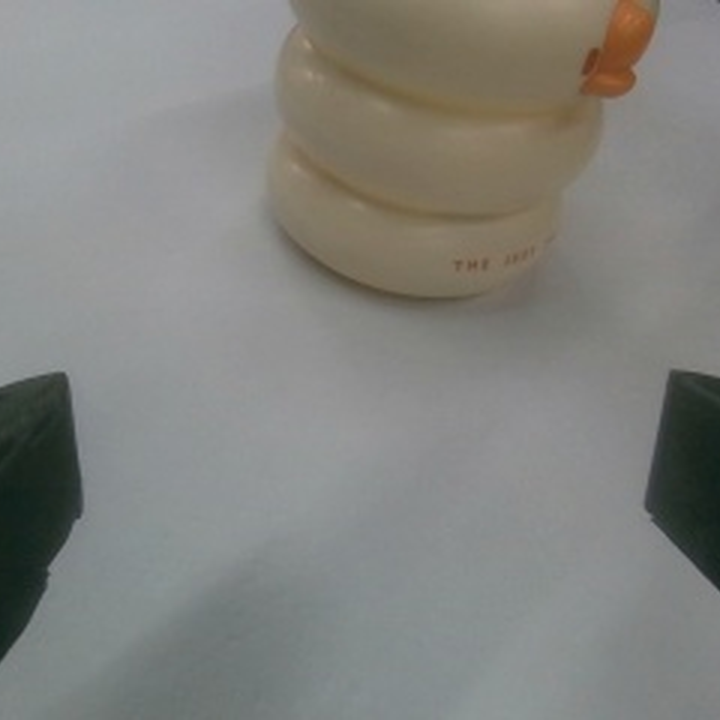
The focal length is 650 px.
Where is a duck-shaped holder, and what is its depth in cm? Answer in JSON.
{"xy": [442, 91], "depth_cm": 15.9}
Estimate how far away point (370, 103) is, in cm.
17.0
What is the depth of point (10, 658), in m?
0.126
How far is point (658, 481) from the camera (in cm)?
9.0
